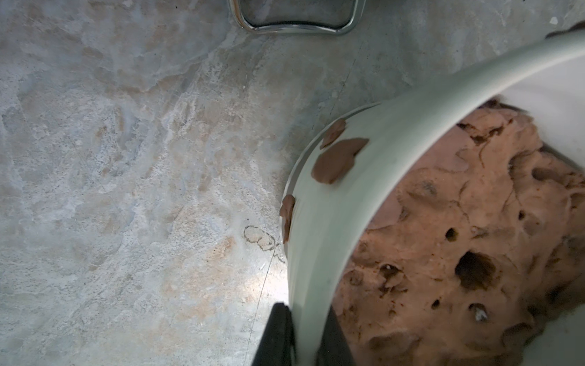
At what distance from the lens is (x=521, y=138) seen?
4.57 inches

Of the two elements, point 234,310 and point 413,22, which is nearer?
point 413,22

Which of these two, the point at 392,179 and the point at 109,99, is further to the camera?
the point at 109,99

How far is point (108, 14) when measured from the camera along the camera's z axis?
20.7 centimetres

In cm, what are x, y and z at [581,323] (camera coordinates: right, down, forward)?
(16.9, 7.7, 12.9)

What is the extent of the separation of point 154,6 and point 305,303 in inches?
10.07

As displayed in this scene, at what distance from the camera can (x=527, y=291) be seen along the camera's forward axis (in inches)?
5.24

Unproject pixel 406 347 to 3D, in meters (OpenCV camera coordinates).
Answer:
(0.068, 0.092, 0.137)

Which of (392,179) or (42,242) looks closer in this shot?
(392,179)

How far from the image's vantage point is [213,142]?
0.227 meters

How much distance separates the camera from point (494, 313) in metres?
0.135

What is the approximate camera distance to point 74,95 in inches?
8.52

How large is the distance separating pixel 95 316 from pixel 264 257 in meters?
0.180

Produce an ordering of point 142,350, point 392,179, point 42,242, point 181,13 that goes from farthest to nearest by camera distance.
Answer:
1. point 142,350
2. point 42,242
3. point 181,13
4. point 392,179

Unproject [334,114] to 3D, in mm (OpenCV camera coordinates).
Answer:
(42, -63, 227)

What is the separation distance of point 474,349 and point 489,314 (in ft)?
0.082

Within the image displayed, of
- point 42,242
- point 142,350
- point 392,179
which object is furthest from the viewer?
point 142,350

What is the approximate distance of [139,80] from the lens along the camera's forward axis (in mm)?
216

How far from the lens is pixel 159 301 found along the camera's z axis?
25.1 centimetres

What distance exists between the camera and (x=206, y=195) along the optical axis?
0.235 metres

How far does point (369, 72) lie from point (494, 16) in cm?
13.4

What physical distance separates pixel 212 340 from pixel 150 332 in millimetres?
65

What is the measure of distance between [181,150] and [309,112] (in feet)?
0.414
